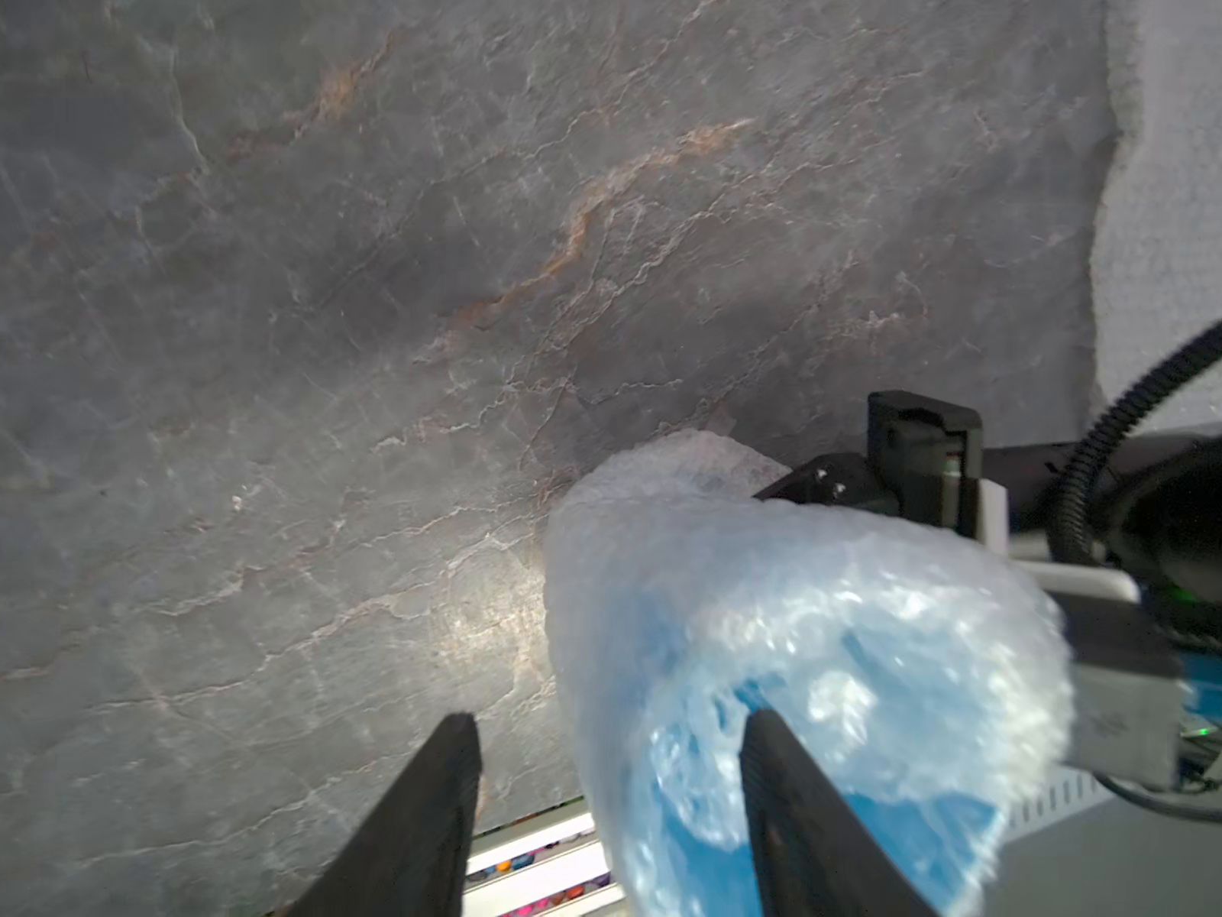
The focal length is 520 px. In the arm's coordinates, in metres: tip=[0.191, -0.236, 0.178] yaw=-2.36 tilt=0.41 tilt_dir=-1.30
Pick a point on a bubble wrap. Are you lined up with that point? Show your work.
Bubble wrap: pixel (727, 603)
Going straight down, the gripper lands at: (593, 720)
Gap right in the picture ≈ 0.023 m
Gap up in the picture ≈ 0.023 m
Picture right, in the arm's axes = (cos(yaw), sin(yaw)) = (cos(-2.36), sin(-2.36)) = (-0.710, -0.704)
Picture up, in the arm's axes = (-sin(yaw), cos(yaw)) = (0.704, -0.710)
Move = gap right × picture right + gap up × picture up = 0.023 × (-0.710, -0.704) + 0.023 × (0.704, -0.710) = (0.000, -0.033) m
Target = tip + move = (0.191, -0.236) + (0.000, -0.033) = (0.191, -0.269) m
Length of the move = √(0.000² + (-0.033)²) = 0.033 m
Lined up (within 0.02 m)? 0.033 ≥ 0.02, so no
